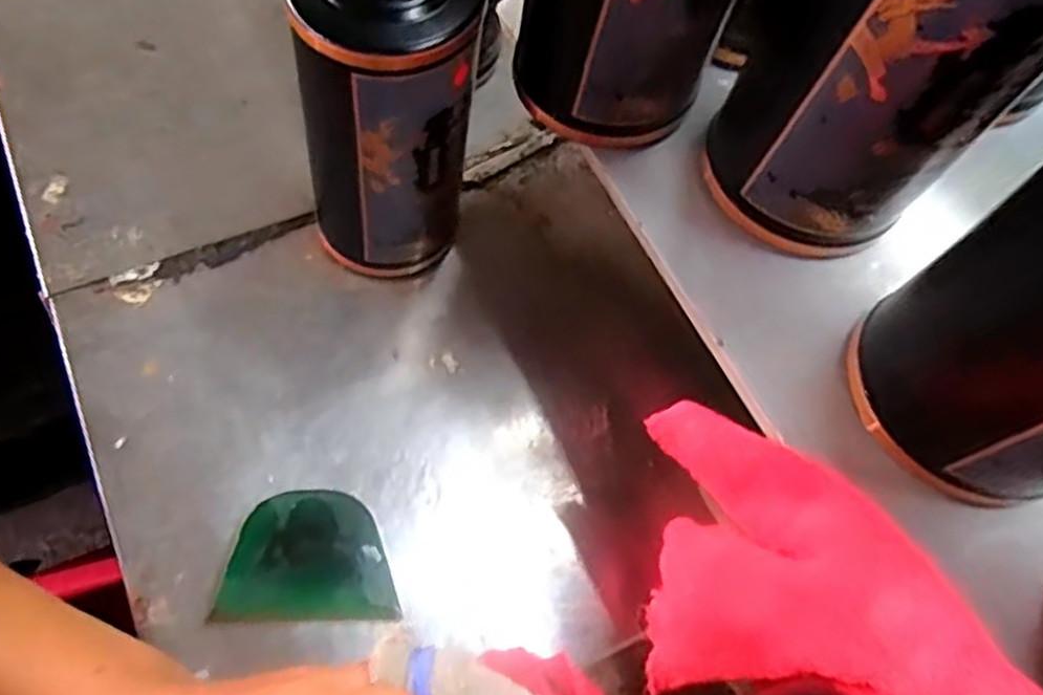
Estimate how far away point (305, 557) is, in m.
0.35
